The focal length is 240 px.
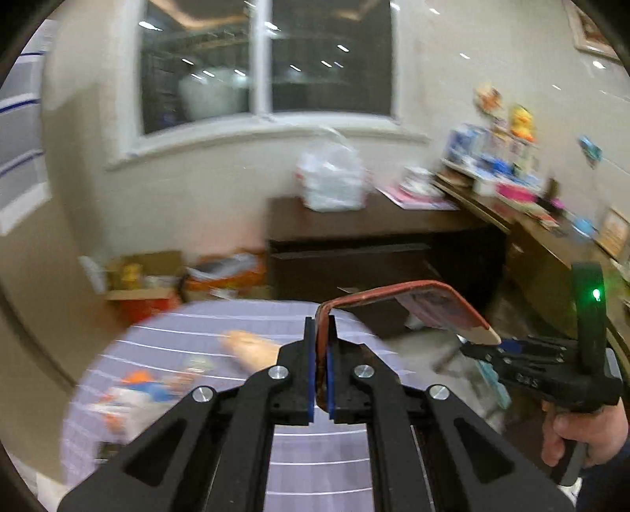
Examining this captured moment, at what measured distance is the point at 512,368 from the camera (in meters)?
0.125

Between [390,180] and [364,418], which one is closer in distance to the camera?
[364,418]

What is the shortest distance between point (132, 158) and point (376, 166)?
1178 millimetres

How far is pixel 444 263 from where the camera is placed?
117.5 centimetres

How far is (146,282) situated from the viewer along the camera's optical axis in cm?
111.0

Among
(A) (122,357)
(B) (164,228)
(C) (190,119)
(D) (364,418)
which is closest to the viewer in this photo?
(D) (364,418)

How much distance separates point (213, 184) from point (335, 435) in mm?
1066

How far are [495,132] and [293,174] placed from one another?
3.650 ft

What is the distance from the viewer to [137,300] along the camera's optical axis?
3.106 feet

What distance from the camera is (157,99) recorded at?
0.819 m

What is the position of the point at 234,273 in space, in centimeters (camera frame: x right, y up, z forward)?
(-36.2, -4.7, 101.9)

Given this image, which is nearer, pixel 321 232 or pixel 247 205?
pixel 321 232

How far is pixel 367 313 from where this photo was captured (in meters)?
0.975

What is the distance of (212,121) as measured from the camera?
0.949m

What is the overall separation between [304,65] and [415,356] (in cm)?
148.1

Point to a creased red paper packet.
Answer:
(414, 303)

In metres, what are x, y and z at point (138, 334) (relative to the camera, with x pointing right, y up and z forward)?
(-0.318, -0.128, 0.333)

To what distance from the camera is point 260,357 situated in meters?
0.279
